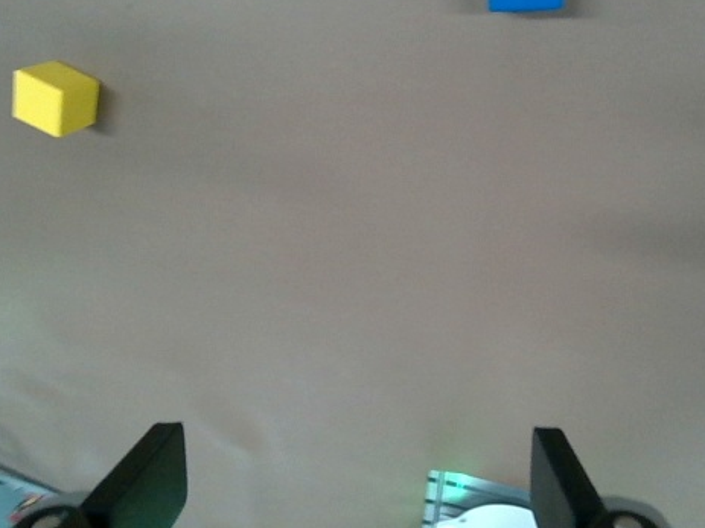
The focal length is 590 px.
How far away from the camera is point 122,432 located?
85.5cm

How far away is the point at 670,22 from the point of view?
1.312 feet

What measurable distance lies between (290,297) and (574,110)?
0.347 metres

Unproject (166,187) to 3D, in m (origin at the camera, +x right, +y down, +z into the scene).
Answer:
(-0.190, -0.079, 0.622)

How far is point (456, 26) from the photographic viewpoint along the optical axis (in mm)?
451

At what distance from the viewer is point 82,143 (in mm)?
628

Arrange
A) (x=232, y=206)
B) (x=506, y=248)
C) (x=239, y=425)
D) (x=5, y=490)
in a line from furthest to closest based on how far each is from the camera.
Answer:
(x=5, y=490)
(x=239, y=425)
(x=232, y=206)
(x=506, y=248)

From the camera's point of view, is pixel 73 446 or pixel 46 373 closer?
pixel 46 373

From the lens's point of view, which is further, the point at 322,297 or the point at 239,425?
the point at 239,425

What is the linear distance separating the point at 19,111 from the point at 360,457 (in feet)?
1.712

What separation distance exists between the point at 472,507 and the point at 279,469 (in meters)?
0.251

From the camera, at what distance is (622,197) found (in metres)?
0.474

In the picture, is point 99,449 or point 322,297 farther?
point 99,449

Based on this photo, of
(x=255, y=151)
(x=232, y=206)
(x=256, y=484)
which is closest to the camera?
(x=255, y=151)

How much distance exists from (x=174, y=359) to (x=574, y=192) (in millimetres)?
515

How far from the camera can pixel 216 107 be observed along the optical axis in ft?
1.825

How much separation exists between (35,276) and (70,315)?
0.063m

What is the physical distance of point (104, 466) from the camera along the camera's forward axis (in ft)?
2.991

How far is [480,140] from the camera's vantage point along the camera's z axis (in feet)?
1.609

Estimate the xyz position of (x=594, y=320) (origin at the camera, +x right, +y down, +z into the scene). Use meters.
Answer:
(0.227, 0.053, 0.539)

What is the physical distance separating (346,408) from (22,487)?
0.631 meters

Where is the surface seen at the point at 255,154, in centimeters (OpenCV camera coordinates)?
(-9.2, -10.5, 56.8)

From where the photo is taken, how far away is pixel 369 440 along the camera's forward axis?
71.0 centimetres
